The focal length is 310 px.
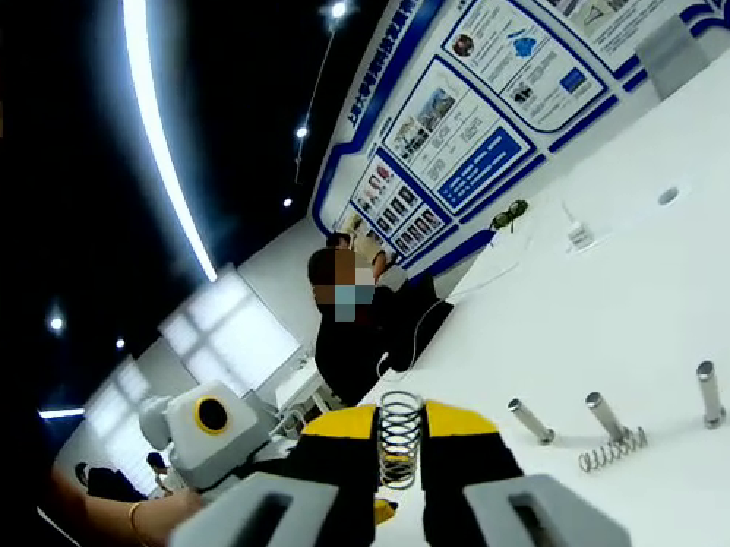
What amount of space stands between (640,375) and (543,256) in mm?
413

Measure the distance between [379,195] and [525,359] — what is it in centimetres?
341.2

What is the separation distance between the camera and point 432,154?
2.661 meters

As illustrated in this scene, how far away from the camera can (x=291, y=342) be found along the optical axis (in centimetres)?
472.7

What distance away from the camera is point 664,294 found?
19.0 cm

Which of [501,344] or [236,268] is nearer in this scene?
[501,344]

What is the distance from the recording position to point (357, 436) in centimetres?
8.1

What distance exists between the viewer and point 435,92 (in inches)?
85.45

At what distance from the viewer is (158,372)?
13.120ft

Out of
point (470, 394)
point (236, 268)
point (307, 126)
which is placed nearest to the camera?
point (470, 394)

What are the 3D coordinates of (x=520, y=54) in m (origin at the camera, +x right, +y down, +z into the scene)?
(1.001, -1.480, 1.486)

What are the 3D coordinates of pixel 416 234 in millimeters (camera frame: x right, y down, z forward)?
(611, -464, 3632)

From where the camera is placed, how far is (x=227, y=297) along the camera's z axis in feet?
15.387

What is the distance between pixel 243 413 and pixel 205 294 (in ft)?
16.664

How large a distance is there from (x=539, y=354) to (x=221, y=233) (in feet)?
15.301

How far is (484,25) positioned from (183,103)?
246.4cm

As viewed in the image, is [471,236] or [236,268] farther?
[236,268]

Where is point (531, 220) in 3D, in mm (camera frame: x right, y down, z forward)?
(494, -157, 811)

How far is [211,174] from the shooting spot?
3.105 meters

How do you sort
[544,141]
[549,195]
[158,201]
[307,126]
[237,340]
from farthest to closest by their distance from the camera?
[237,340] → [307,126] → [158,201] → [544,141] → [549,195]

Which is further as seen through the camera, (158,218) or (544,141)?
(158,218)

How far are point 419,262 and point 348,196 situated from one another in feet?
4.231

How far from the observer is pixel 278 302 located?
16.058 ft
